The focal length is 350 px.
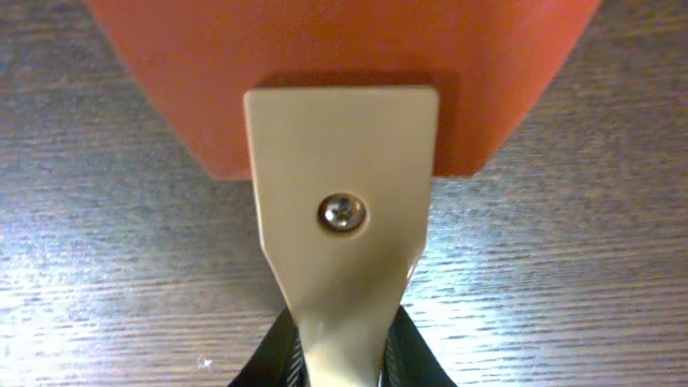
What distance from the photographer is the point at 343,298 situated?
0.242 feet

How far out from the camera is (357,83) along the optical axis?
0.203 ft

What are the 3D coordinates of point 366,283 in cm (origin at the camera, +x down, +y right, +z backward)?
(1.9, 0.5, -7.2)

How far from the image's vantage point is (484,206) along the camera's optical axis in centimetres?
8.5

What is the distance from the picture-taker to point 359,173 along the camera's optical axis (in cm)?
6.3

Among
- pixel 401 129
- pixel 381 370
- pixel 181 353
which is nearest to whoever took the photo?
pixel 401 129

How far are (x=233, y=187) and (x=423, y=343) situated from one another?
0.06 metres

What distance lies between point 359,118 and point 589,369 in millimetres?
107

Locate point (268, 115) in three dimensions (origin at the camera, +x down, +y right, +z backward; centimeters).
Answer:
(-1.3, -1.3, -6.0)

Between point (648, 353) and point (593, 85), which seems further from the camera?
point (648, 353)

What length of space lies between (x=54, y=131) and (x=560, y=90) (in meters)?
0.12

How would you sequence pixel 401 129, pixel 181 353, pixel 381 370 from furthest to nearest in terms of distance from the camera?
pixel 181 353, pixel 381 370, pixel 401 129

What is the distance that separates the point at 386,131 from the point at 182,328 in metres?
0.09

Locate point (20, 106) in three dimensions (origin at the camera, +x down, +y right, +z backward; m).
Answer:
(-0.019, -0.073, -0.079)

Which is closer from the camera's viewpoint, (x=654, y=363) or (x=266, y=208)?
(x=266, y=208)

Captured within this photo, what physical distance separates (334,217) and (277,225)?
0.036 ft

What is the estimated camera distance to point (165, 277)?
0.312ft

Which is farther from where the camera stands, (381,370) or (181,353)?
(181,353)

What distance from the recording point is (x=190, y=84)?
2.47 inches

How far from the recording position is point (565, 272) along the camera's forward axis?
0.09 m

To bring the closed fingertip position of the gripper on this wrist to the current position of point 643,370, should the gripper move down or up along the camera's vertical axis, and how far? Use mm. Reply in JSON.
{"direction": "down", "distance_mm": 18}

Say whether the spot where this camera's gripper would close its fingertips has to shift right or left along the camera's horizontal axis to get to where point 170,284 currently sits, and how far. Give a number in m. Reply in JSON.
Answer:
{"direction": "left", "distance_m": 0.047}

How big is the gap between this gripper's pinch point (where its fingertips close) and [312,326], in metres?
0.02

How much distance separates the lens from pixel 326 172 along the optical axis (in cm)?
6.3

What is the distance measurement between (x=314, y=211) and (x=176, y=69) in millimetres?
35

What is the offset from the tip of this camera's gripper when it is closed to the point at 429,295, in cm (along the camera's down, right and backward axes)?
(-0.7, 2.4, 0.0)

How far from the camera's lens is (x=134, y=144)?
0.08m
